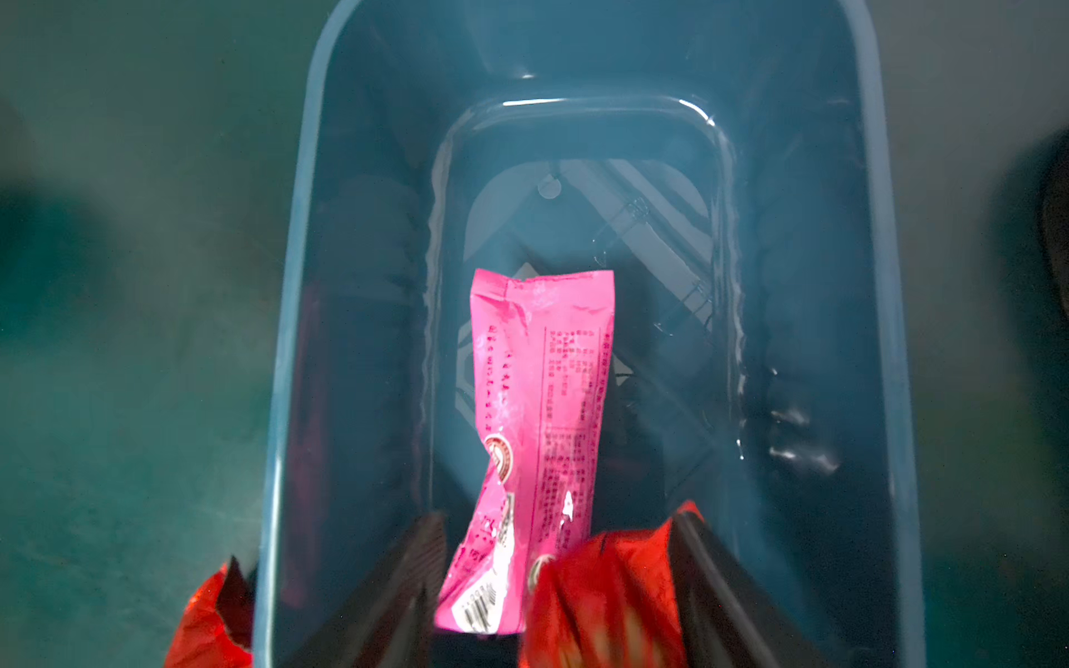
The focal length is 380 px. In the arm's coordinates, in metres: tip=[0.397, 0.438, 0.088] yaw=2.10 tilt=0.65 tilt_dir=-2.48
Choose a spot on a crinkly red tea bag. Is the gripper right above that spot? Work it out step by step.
Crinkly red tea bag: pixel (608, 595)
Going straight down, the gripper lands at: (559, 518)
Error right in the picture ≈ 0.014 m
Error up in the picture ≈ -0.015 m
Picture right, in the arm's axes = (cos(yaw), sin(yaw)) = (cos(2.10), sin(2.10)) = (-0.505, 0.863)
Picture up, in the arm's axes = (-sin(yaw), cos(yaw)) = (-0.863, -0.505)
Move = error right × picture right + error up × picture up = 0.014 × (-0.505, 0.863) + (-0.015) × (-0.863, -0.505) = (0.006, 0.020) m
Target = tip + move = (0.397, 0.438) + (0.006, 0.020) = (0.403, 0.458) m
Length of the move = √(0.006² + 0.020²) = 0.021 m
Lined up (within 0.02 m)? 0.021 ≥ 0.02, so no
